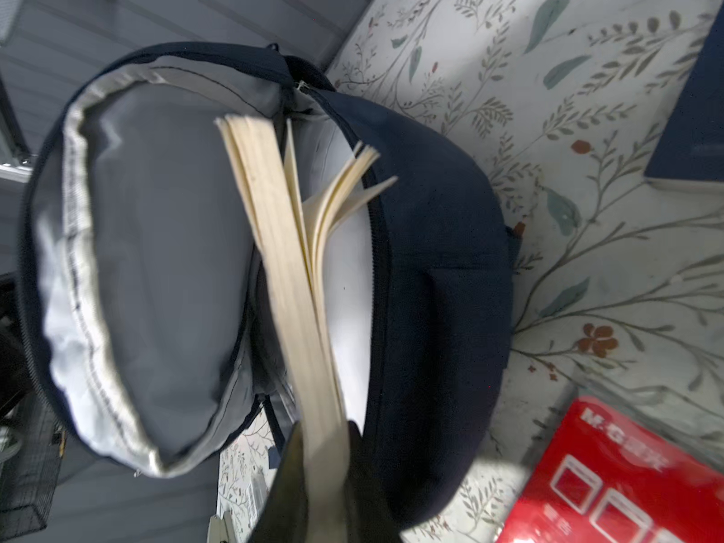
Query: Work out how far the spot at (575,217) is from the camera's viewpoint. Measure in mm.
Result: 179
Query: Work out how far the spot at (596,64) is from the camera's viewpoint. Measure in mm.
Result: 179
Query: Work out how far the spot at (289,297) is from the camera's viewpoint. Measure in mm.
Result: 78
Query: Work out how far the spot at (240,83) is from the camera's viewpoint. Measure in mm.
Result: 166
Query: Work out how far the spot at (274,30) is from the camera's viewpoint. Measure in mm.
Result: 421
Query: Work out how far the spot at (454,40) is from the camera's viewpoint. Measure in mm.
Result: 259
